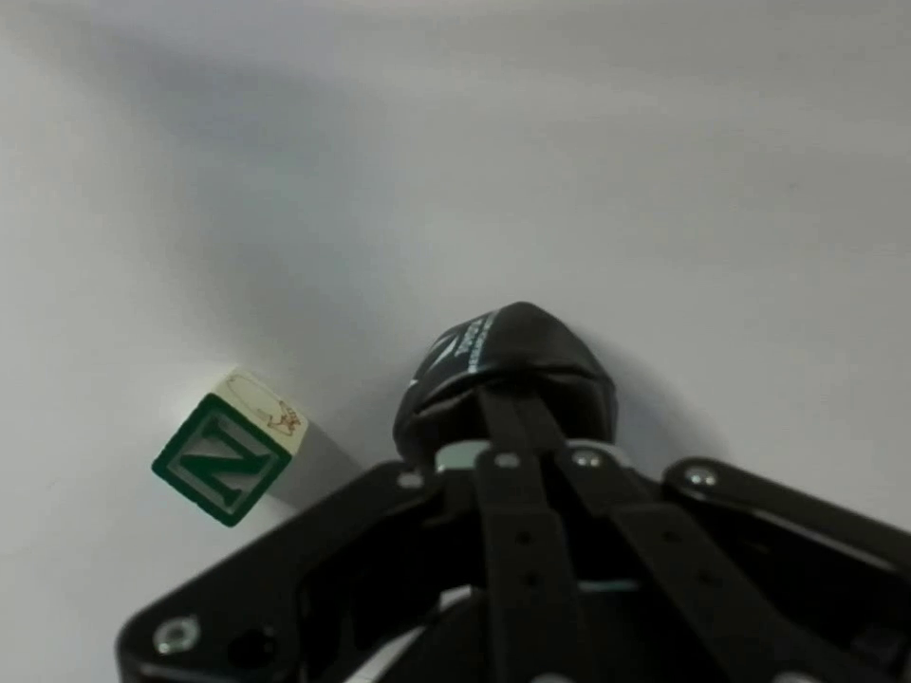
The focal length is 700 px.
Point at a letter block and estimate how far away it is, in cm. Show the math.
Pixel: (223, 459)
Endpoints: (191, 500), (274, 394)
Span in the image = sqrt((274 - 191)^2 + (500 - 394)^2) = 135 px
Physical span ≈ 3.8 cm
Depth = focal length * physical span / span in the image = 700 * 3.8 / 135 = 19.7 cm
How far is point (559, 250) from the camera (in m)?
0.21
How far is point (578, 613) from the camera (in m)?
0.08
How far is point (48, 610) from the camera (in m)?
0.24
